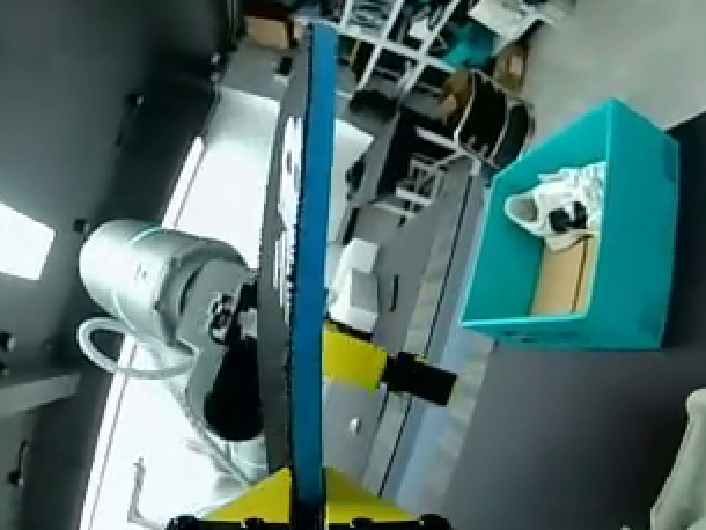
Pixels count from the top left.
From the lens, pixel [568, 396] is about 2.2 feet away.
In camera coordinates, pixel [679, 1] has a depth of 5.2 feet.
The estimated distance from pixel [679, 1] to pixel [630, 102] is 1.9 feet.
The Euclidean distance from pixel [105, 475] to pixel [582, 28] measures 19.1 feet.
